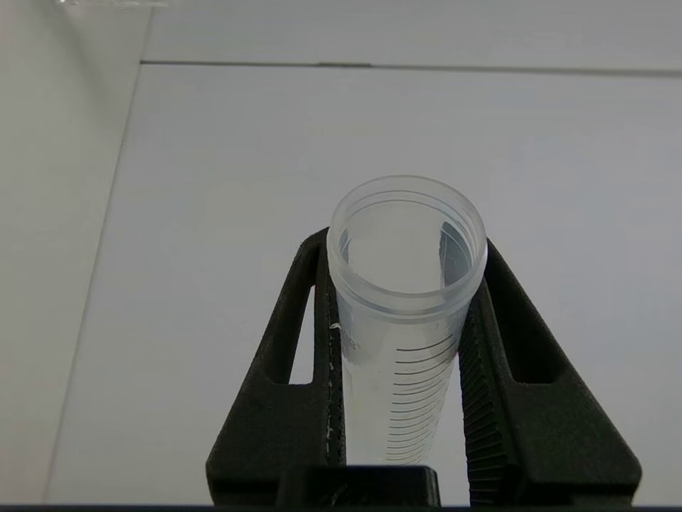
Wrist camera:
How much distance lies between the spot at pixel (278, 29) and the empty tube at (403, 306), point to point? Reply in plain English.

That's roughly 34.9cm.

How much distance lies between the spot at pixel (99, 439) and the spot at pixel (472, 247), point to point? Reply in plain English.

That's roughly 27.6cm.

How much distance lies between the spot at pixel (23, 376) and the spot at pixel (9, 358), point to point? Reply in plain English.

That's roughly 1.5cm.

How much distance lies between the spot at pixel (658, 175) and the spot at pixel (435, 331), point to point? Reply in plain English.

That's roughly 31.8cm.

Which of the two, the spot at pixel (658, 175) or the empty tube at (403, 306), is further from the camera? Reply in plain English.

I'd go with the spot at pixel (658, 175).

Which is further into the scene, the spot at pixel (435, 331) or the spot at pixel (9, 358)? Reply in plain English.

The spot at pixel (9, 358) is farther.

